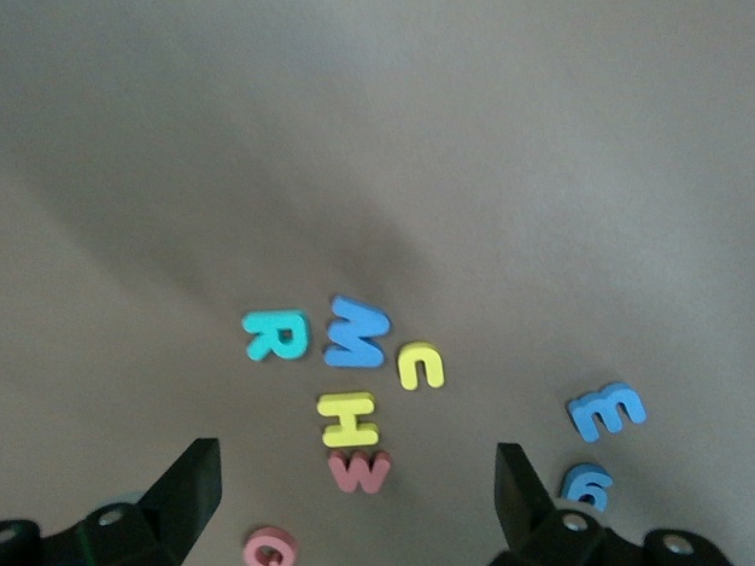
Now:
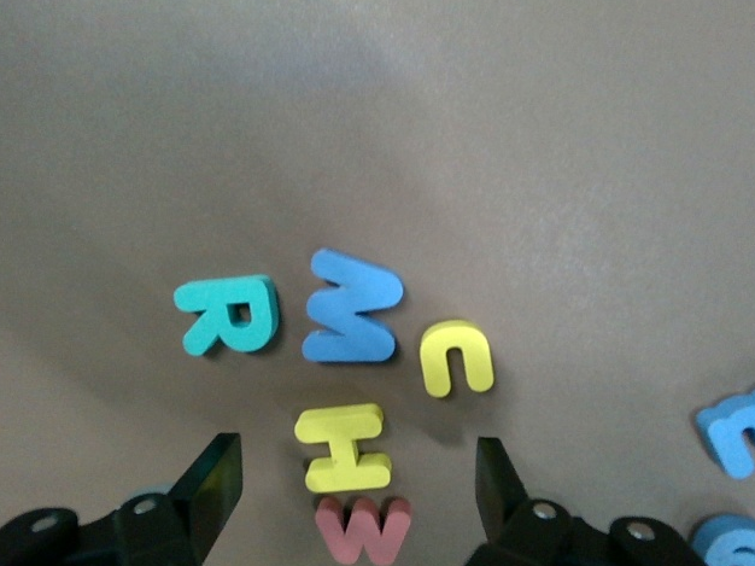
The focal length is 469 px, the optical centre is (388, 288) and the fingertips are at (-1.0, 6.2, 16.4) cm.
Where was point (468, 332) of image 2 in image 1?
[429, 351]
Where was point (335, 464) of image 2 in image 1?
[343, 429]
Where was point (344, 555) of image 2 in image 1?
[346, 486]
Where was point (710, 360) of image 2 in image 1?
[576, 371]
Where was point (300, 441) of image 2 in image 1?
[320, 414]
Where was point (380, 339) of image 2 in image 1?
[374, 354]
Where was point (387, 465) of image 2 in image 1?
[376, 430]
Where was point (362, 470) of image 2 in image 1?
[360, 433]
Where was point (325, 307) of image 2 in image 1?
[339, 333]
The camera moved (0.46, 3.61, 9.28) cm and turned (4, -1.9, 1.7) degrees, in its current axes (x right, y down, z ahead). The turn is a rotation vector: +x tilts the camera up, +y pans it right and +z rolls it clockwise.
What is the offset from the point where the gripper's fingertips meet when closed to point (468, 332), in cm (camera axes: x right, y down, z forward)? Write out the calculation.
In image 1: (429, 351)
Lens distortion: small
With the camera's turn undone = (429, 351) rotated by (-4, 1.9, -1.7) degrees = (448, 383)
Disparity in y = 383 − 332 = 51 px
Pixels from centre = 383 − 288 = 95 px
Depth = (focal length × move down − pixels from centre × move ahead) ÷ disparity = (469 × 3.61 − 95 × 9.28) ÷ 51 = (1693.09 − 881.6) ÷ 51 = 811.49 ÷ 51 = 15.9 cm
Right of the camera = (x − centre x) × depth ÷ focal length = (468 − 388) × 15.9 ÷ 469 = 2.7 cm
Down from the camera = (y − centre y) × depth ÷ focal length = (332 − 288) × 15.9 ÷ 469 = 1.5 cm
From the fingertips = (right, down, depth) − fingertips = (2.7, 1.5, 15.9) − (-1.0, 6.2, 16.4) = (3.7, -4.7, -0.5) cm
Would the fingertips close on that exact spot? no
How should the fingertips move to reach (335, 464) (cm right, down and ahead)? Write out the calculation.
In image 1: (343, 429)
Lens distortion: small
With the camera's turn undone = (343, 429) rotated by (-4, 1.9, -1.7) degrees = (363, 466)
Disparity in x = 363 − 335 = 28 px
Pixels from centre = 363 − 388 = -25 px
Depth = (focal length × move right − pixels from centre × move ahead) ÷ disparity = (469 × 0.46 − (-25) × 9.28) ÷ 28 = (215.74 − (-232)) ÷ 28 = 447.74 ÷ 28 = 16.0 cm
Right of the camera = (x − centre x) × depth ÷ focal length = (335 − 388) × 16.0 ÷ 469 = -1.8 cm
Down from the camera = (y − centre y) × depth ÷ focal length = (464 − 288) × 16.0 ÷ 469 = 6.0 cm
From the fingertips = (right, down, depth) − fingertips = (-1.8, 6.0, 16.0) − (-1.0, 6.2, 16.4) = (-0.8, -0.2, -0.4) cm
Would the fingertips close on that exact spot? yes
